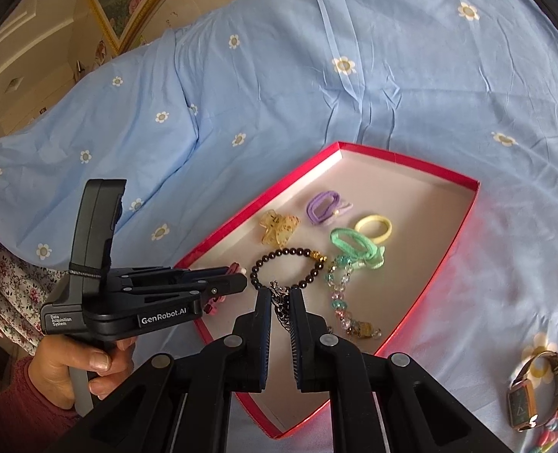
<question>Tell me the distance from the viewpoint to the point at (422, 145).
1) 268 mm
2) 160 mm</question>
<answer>1</answer>
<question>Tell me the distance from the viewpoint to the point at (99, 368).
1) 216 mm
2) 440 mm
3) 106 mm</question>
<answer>3</answer>
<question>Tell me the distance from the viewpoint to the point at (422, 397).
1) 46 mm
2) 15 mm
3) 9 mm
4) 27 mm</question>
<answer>1</answer>
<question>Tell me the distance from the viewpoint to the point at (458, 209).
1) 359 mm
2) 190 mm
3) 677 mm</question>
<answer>2</answer>
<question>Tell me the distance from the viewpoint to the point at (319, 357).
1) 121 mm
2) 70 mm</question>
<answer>2</answer>
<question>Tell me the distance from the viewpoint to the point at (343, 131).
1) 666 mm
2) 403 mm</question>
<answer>2</answer>
